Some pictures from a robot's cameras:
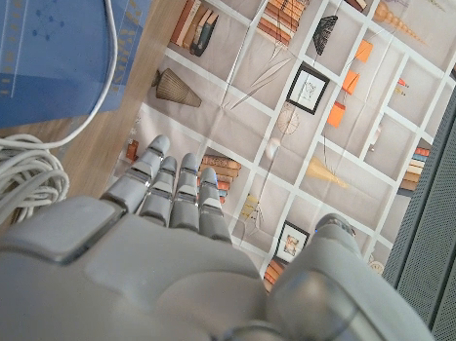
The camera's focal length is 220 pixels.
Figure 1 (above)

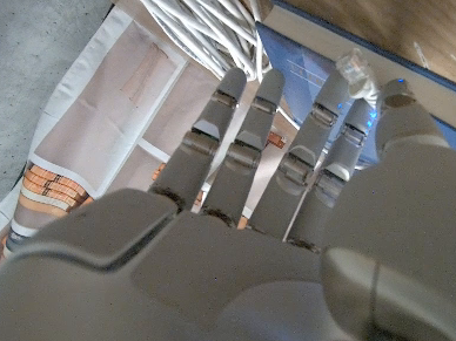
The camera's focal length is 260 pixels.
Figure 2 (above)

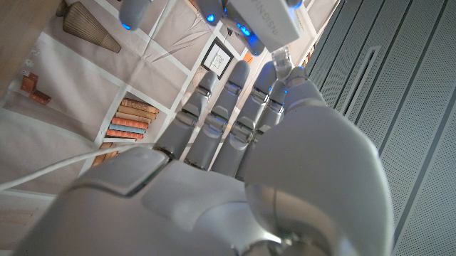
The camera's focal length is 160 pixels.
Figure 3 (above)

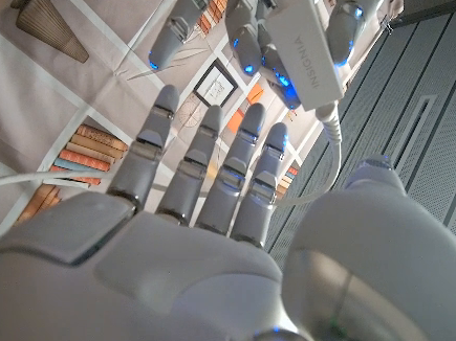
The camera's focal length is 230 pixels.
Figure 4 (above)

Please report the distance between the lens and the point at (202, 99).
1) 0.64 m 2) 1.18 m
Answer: 1
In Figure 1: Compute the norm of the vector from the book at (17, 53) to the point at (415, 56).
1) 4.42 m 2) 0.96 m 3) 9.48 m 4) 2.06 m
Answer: 2
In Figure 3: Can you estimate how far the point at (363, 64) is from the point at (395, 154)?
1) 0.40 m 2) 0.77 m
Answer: 2
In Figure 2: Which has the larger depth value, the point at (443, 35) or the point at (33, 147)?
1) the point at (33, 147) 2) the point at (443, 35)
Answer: 1
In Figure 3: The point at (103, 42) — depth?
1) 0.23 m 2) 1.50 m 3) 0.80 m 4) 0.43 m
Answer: 4
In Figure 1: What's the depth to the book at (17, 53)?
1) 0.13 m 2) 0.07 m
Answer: 1
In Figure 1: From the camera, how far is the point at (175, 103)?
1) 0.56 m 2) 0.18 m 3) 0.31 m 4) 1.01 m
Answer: 1
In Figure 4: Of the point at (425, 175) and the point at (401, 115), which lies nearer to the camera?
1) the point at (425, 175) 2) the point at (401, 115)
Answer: 1
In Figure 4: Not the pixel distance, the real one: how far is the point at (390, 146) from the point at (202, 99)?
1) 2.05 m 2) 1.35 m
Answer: 2
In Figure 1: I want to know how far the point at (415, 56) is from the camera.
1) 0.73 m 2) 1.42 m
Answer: 1
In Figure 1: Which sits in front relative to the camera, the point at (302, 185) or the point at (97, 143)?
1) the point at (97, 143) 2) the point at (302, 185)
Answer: 1
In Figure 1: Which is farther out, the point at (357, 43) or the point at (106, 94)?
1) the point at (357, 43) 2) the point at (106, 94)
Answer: 1
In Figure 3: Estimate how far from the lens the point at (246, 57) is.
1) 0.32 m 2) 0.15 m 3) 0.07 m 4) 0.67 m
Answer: 4
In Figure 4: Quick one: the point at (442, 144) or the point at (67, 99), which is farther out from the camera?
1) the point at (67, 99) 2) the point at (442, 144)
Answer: 2
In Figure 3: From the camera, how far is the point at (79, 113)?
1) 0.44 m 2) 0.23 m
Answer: 1
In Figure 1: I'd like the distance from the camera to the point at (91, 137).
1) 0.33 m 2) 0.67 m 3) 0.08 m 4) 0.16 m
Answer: 1
